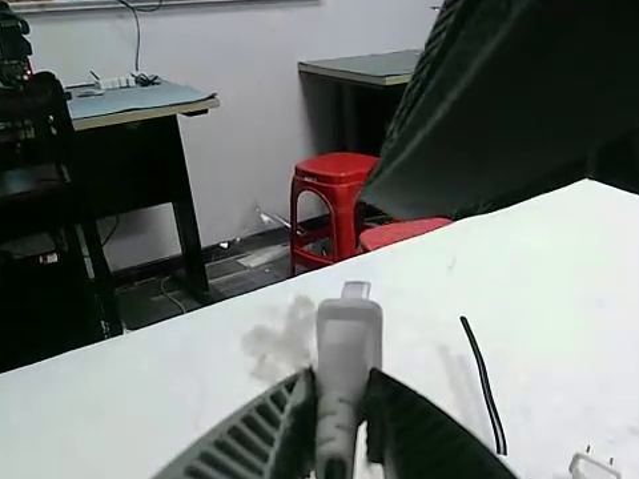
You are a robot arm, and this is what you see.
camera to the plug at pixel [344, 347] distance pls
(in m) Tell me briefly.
Around 0.125 m.

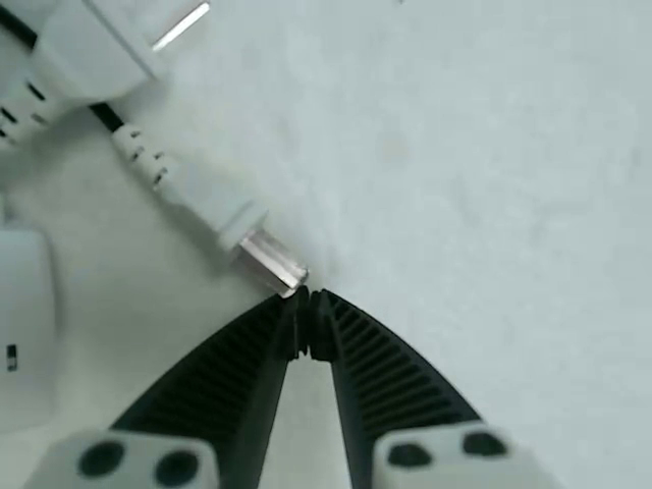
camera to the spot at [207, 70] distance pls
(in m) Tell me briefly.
Around 0.111 m.

